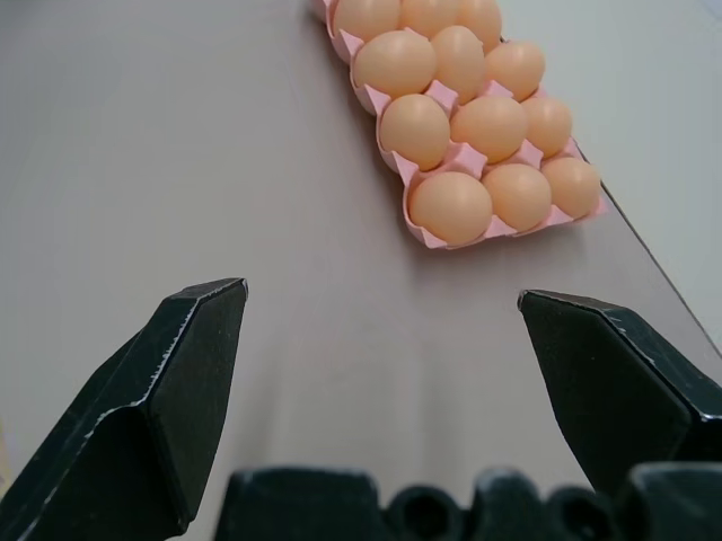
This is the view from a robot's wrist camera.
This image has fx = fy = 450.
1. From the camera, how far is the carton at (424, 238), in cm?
Around 22.9 cm.
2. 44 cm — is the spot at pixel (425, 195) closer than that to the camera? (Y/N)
Y.
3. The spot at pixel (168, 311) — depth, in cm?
Around 7.1 cm.
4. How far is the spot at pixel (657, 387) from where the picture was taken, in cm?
Around 6.2 cm.
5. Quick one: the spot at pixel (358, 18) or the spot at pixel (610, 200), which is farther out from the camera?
The spot at pixel (610, 200).
